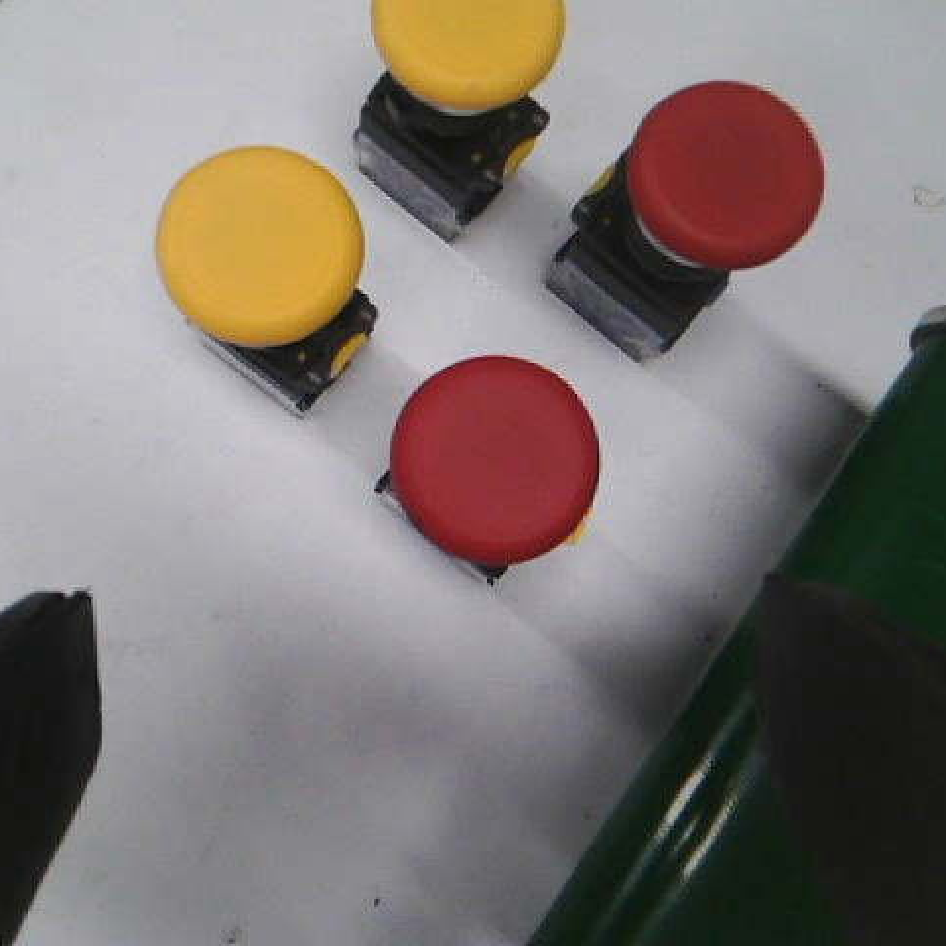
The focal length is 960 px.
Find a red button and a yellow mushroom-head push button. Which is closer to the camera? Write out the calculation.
Red button: pixel (495, 442), depth ≈ 17.6 cm
Yellow mushroom-head push button: pixel (452, 123), depth ≈ 20.8 cm
Compare the depths: 17.6 < 20.8
Closer to the camera: red button
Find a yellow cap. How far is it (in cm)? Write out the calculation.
Pixel: (259, 231)
Endpoints: (215, 155), (305, 335)
Apparent span = √((305 − 215)² + (335 − 155)²) = 201 px
Real span ≈ 3.8 cm
Depth = focal length × real span / apparent span = 960 × 3.8 / 201 = 18.1 cm
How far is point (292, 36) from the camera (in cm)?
26.5
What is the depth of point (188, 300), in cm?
17.7
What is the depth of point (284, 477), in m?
0.24
